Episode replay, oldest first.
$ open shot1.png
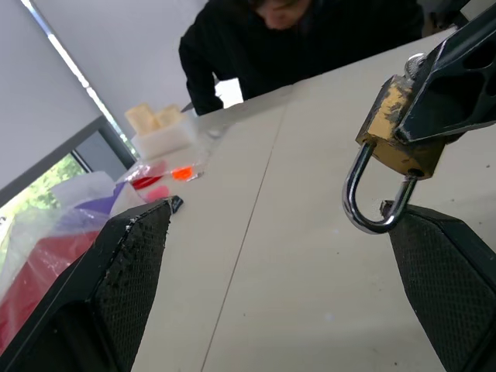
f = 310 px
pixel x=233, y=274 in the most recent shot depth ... 29 centimeters.
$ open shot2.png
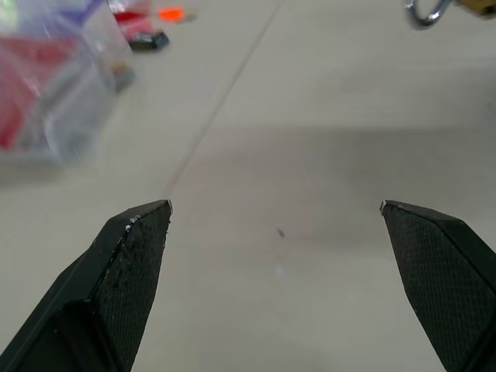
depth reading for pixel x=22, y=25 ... 29 centimeters.
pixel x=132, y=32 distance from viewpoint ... 41 centimeters.
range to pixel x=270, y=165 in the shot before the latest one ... 44 centimeters.
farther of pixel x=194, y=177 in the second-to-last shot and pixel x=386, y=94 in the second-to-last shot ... Pixel x=194, y=177 in the second-to-last shot.
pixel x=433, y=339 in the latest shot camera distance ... 7 centimeters.
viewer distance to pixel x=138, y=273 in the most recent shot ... 7 centimeters.
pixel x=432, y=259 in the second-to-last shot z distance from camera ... 7 centimeters.
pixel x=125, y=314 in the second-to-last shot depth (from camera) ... 7 centimeters.
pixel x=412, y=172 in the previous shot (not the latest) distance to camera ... 9 centimeters.
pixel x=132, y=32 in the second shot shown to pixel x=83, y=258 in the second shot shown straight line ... 43 centimeters.
